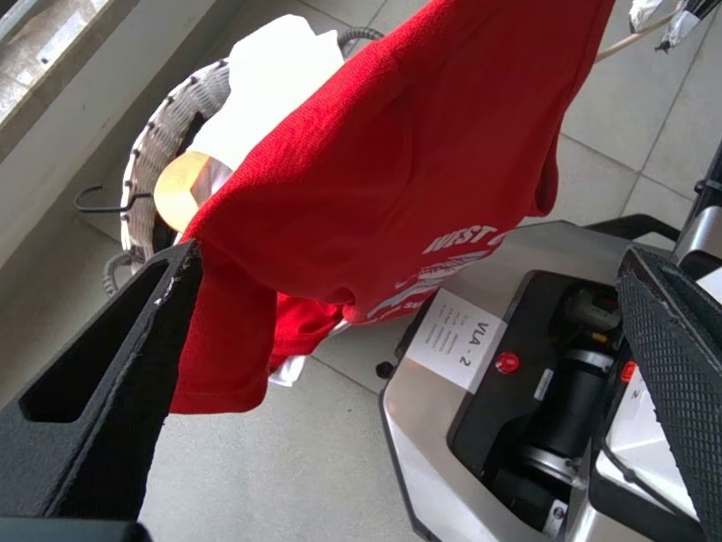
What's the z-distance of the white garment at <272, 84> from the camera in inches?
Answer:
about 27.5in
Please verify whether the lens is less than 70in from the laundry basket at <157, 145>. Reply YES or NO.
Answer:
YES
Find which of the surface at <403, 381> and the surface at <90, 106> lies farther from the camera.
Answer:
the surface at <90, 106>
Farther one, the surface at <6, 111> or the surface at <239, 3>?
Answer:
the surface at <239, 3>
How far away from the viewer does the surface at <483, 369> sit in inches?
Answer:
about 28.2in
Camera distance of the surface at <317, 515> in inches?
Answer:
about 35.2in
